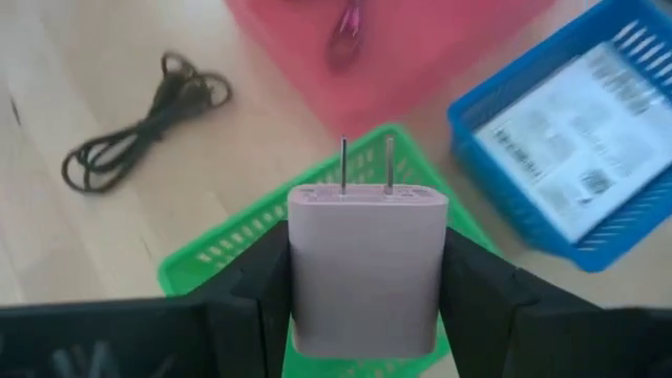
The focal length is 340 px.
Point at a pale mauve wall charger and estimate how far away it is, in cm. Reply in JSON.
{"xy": [368, 247], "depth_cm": 8.6}
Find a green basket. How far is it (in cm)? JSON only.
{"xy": [226, 247], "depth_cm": 19.6}
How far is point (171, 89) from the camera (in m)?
0.254
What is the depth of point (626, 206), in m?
0.203
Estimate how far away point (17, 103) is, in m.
0.276
